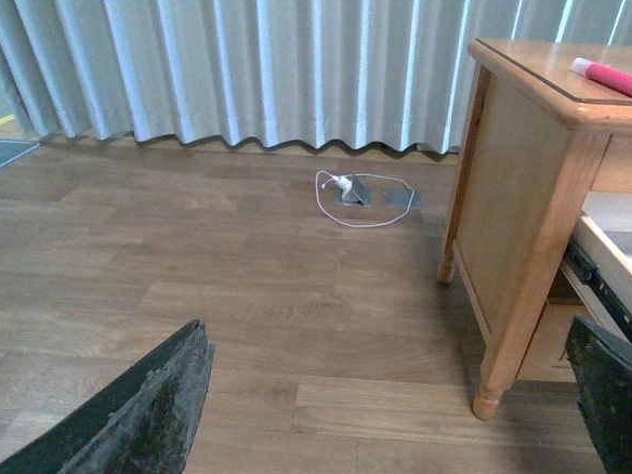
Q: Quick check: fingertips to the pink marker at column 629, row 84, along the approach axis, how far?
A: Along the gripper's pointing direction, the pink marker at column 629, row 84 lies ahead of the fingertips by 35.0 cm.
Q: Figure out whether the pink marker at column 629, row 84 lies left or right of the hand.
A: Measured against the claw, the pink marker at column 629, row 84 lies right.
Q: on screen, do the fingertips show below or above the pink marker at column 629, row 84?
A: In the photo, the fingertips are below the pink marker at column 629, row 84.
